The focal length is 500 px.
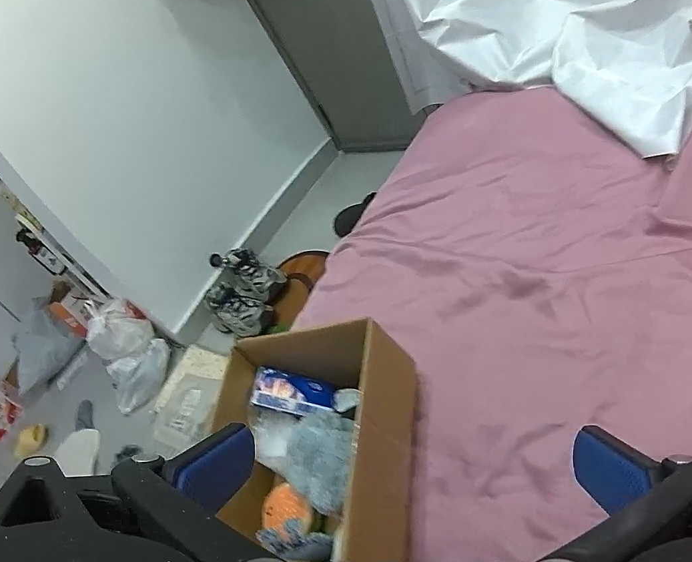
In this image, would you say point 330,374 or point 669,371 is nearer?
point 669,371

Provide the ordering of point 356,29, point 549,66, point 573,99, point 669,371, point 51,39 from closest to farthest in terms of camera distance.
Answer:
1. point 669,371
2. point 573,99
3. point 549,66
4. point 51,39
5. point 356,29

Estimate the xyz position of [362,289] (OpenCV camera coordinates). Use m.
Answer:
(0.018, 0.009, 0.551)

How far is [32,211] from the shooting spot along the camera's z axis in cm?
118.5

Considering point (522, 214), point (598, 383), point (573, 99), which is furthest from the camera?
point (573, 99)

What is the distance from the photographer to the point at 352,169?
170.5 centimetres

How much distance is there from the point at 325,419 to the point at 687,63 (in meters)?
0.672

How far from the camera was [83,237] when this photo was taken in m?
1.206

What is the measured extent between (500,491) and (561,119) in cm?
46.4

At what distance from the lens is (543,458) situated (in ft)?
1.080

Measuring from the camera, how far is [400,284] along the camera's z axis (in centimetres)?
52.3

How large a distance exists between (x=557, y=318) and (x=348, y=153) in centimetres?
149.1

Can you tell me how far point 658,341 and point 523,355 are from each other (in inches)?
4.52

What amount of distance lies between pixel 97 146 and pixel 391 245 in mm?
1013

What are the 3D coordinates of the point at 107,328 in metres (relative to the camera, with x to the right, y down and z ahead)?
(-0.686, 0.124, 1.308)

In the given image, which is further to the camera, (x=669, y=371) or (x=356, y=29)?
(x=356, y=29)

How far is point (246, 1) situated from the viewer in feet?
4.690

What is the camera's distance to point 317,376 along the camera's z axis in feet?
1.507

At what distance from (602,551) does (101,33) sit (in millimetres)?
1471

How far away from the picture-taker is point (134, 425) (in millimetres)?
1352

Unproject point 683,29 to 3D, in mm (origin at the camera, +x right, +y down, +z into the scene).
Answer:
(464, -374, 524)

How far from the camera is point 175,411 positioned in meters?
1.209

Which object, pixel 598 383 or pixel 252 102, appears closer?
pixel 598 383
